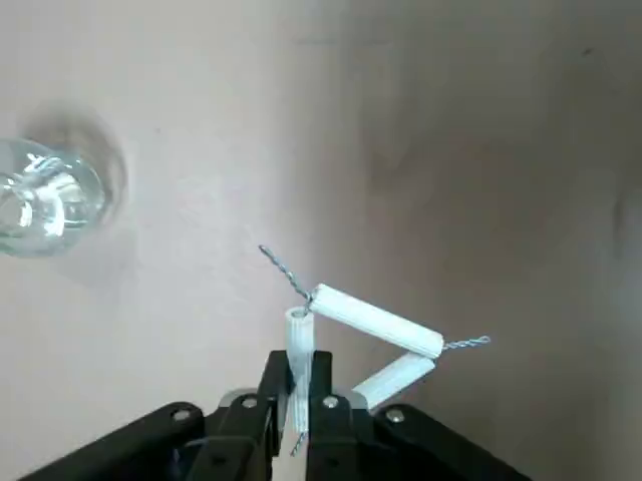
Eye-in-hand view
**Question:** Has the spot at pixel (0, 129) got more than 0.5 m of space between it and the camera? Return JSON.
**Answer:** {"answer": false}

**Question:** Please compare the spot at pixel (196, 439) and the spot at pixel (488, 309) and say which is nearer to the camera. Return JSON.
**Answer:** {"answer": "spot at pixel (196, 439)"}

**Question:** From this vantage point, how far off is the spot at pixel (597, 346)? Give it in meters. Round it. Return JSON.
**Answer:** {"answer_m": 0.33}

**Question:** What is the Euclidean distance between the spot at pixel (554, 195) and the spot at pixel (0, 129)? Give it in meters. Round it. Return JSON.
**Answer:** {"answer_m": 0.41}

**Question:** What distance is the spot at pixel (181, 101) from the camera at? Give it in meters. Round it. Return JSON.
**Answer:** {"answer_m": 0.27}

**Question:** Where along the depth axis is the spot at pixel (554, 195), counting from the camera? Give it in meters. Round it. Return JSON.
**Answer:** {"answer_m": 0.29}

